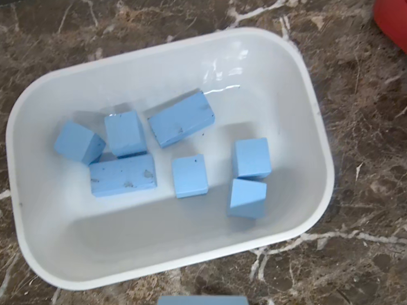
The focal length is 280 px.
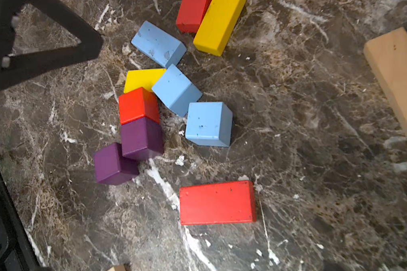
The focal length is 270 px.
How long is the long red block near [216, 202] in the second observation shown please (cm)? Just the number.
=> 6.2
